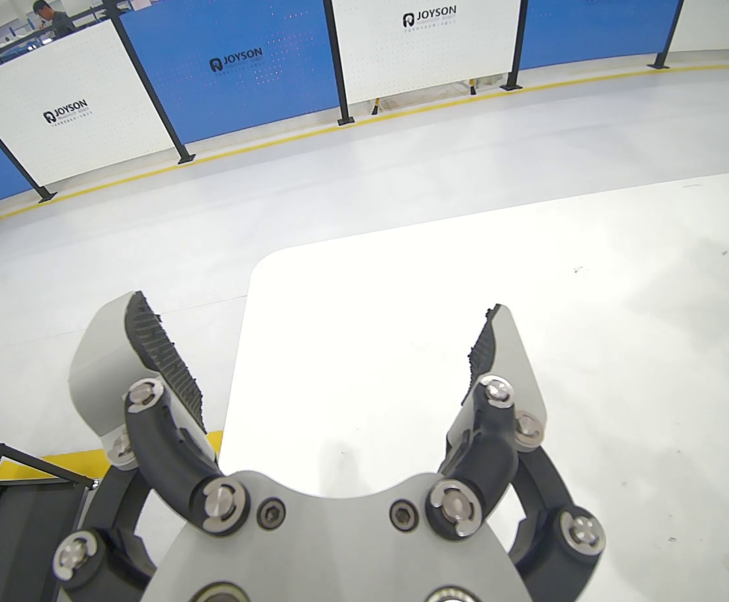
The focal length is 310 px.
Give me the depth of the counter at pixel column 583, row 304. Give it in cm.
About 32.8 cm from the camera.

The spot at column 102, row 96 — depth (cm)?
Its depth is about 211.1 cm.

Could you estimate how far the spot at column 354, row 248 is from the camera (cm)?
It's about 42.4 cm away.

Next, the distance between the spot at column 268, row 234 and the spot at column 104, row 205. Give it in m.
Estimated: 1.614 m.

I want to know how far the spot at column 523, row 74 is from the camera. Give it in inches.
Roughly 108.5 in.

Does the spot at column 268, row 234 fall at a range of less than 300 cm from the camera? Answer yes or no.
Yes.

